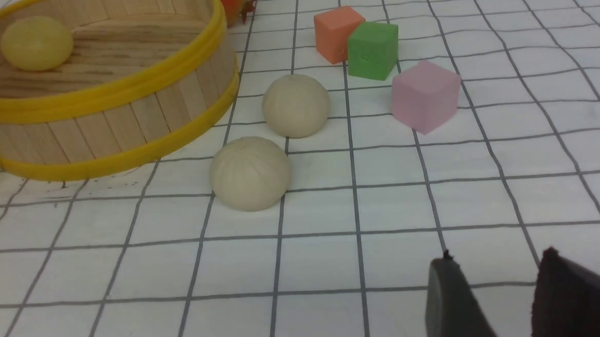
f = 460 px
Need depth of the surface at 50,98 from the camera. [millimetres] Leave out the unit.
302

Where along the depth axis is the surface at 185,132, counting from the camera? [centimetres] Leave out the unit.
35.5

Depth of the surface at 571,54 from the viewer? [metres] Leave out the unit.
0.381

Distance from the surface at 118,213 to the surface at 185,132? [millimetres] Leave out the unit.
78

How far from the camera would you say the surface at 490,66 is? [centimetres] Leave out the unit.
38.5

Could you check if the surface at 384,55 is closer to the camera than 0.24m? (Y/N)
N

